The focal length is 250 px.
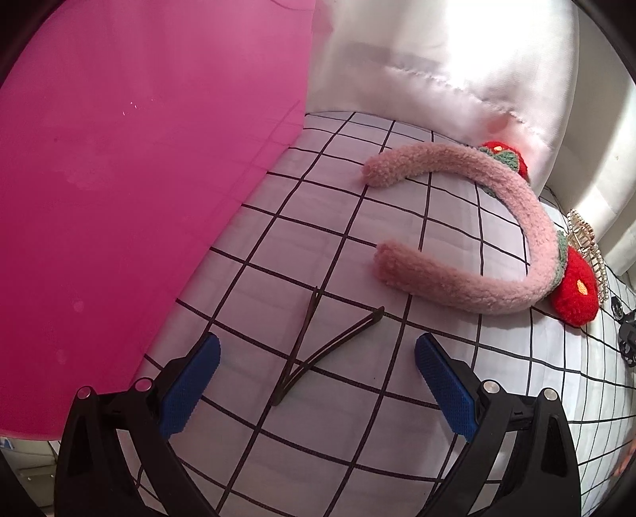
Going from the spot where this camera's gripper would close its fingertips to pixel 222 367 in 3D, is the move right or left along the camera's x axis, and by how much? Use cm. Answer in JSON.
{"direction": "left", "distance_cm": 4.8}

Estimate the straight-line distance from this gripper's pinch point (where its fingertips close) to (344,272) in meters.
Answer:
0.034

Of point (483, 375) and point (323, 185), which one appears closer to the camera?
point (483, 375)

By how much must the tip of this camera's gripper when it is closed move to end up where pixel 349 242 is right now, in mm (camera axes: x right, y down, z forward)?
(19, -49, 15)

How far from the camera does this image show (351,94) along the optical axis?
231mm

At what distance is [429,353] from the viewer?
94 millimetres

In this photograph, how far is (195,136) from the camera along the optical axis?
0.085 metres

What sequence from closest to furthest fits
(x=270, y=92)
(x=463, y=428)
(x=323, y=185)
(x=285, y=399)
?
(x=463, y=428)
(x=285, y=399)
(x=270, y=92)
(x=323, y=185)

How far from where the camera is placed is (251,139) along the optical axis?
0.131 m

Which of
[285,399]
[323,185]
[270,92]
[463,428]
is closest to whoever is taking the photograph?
[463,428]

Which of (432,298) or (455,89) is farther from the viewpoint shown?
(455,89)

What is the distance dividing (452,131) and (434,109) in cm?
3.3

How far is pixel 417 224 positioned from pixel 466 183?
8.5 cm

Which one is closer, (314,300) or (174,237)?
(174,237)

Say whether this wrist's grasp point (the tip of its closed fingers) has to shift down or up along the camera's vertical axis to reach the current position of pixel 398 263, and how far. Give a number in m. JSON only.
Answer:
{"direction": "up", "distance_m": 0.036}

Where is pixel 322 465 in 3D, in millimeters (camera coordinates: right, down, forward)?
(2, 91, 83)

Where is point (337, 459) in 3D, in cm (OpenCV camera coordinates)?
(0.8, 8.8, 8.5)

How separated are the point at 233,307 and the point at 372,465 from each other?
0.352 ft

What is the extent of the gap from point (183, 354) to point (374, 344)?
0.100 m

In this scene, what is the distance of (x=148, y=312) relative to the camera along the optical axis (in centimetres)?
10.0

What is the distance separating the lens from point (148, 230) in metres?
0.082

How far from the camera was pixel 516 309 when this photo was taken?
106 millimetres

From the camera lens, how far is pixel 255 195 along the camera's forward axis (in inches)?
6.54

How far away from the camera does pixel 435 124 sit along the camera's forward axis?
0.744ft

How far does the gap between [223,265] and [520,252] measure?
0.713 ft

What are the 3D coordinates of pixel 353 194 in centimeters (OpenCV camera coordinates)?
(2.4, -5.1, 16.8)

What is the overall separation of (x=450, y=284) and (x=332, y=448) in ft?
0.316
